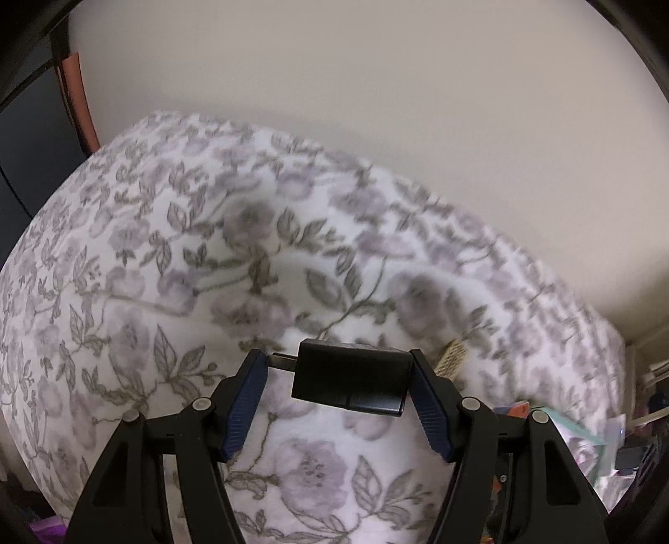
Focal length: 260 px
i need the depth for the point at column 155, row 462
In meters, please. about 0.051 m
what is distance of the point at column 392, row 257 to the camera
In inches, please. about 11.0 in
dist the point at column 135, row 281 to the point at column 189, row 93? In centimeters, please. about 46.3 cm
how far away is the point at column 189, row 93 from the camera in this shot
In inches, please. about 15.0 in
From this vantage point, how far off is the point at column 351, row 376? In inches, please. about 4.1 in
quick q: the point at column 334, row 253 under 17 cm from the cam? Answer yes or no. no
